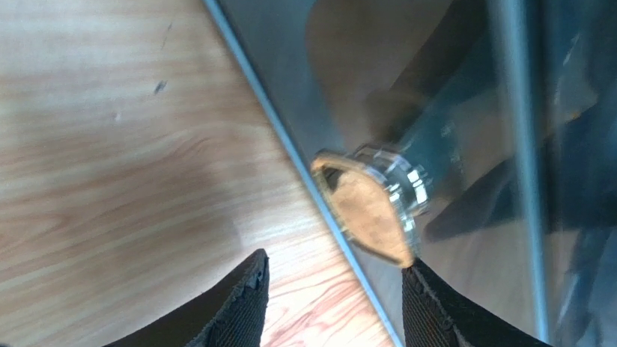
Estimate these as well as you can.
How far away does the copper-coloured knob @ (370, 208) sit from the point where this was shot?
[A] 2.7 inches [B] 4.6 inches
B
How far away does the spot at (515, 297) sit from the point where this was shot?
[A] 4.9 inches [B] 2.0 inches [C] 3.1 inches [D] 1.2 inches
A
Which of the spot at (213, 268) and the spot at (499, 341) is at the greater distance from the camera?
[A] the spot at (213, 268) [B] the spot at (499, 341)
A
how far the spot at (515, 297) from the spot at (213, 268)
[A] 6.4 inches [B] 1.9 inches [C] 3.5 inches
C
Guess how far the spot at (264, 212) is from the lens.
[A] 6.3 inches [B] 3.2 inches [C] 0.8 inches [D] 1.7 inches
A
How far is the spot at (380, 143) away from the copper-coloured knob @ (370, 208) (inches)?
0.7 inches
